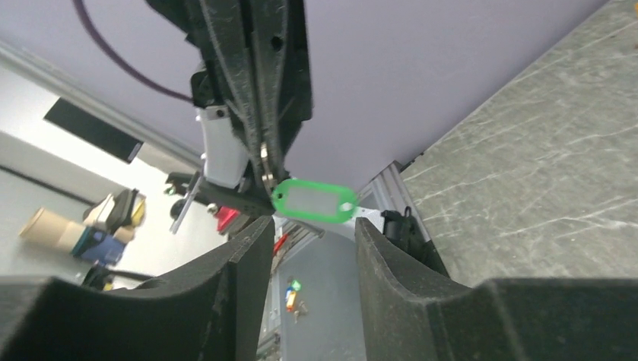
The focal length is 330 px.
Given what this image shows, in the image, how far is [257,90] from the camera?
191 millimetres

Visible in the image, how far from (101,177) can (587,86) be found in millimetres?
3358

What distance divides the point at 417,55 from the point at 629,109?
15.30 inches

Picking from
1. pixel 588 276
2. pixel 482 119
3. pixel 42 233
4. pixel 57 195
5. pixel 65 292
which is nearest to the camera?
pixel 65 292

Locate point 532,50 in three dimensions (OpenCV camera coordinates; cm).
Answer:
(49.5, -30.1, 74.6)

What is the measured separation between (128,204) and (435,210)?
291.9 centimetres

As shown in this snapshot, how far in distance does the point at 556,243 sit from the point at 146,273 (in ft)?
9.143

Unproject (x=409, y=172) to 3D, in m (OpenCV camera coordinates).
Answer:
(0.235, -0.020, 0.852)

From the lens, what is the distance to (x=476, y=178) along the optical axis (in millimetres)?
690

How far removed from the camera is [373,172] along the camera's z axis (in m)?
0.917

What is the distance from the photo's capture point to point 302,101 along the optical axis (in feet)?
0.791

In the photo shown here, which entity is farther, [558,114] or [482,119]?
[482,119]

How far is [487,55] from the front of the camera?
2.433 feet

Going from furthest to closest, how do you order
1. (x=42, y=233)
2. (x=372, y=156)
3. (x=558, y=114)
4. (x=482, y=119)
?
1. (x=42, y=233)
2. (x=372, y=156)
3. (x=482, y=119)
4. (x=558, y=114)

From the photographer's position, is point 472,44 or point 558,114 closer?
point 558,114

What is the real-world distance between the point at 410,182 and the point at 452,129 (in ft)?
0.578

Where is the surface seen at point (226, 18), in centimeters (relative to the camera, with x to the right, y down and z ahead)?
(-5.3, -9.3, 19.0)

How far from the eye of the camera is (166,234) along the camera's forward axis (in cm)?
295.7

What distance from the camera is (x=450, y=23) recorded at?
691 millimetres

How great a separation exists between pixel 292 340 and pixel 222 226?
2.676ft

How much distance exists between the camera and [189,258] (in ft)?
9.647

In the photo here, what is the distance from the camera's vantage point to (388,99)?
784 mm

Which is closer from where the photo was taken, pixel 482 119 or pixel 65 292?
pixel 65 292
